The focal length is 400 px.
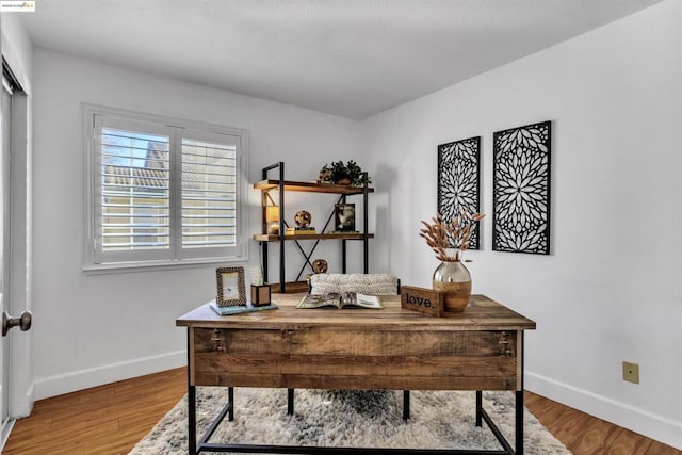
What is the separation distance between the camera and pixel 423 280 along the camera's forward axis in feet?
12.5

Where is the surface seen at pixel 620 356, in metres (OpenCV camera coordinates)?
(1.75, 0.81, 2.48)

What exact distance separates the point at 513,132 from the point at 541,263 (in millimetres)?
1006

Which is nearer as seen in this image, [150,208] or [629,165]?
[629,165]

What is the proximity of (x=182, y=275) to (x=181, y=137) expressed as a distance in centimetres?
118

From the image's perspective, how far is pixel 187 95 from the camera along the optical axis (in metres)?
3.45

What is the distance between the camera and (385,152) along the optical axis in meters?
4.31

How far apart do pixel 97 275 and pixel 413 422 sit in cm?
253

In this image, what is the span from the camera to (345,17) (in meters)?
2.41

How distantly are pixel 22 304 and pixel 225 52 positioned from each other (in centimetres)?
213

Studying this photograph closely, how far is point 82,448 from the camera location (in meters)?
2.21

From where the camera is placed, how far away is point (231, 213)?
146 inches

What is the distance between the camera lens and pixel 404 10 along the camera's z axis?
2324mm

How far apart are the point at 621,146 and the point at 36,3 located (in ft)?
11.7

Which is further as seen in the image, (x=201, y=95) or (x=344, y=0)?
(x=201, y=95)

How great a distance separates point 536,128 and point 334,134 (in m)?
2.18

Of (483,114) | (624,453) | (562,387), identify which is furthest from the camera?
(483,114)

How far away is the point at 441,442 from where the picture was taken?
86.3 inches

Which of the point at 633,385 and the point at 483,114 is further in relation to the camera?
the point at 483,114

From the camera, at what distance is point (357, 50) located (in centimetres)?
284

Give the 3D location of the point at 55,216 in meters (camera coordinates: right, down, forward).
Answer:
(-2.06, -0.08, 2.86)

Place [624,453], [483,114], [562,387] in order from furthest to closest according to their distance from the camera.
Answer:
[483,114]
[562,387]
[624,453]

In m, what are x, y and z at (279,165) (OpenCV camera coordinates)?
(-0.55, -0.55, 3.53)
